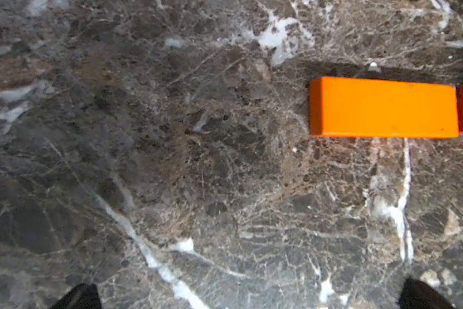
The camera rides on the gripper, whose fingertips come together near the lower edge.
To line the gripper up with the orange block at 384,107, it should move 0.076 m to the right and 0.013 m up.
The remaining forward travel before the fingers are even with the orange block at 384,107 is 0.095 m.
